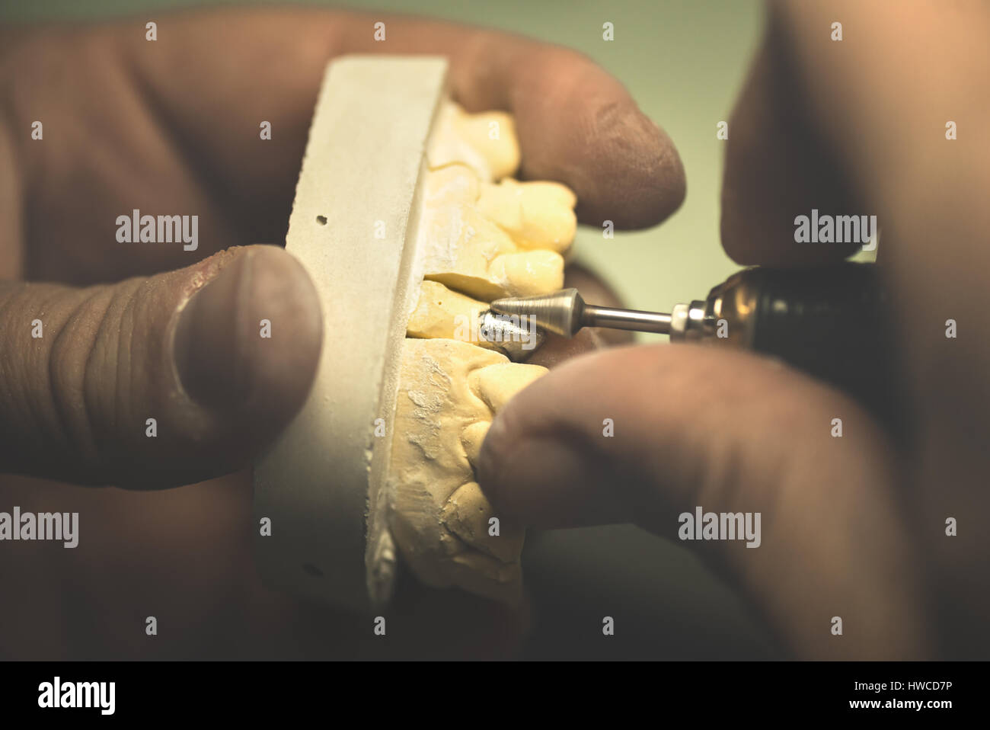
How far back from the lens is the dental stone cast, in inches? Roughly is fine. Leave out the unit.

5

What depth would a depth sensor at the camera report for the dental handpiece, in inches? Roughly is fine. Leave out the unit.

5

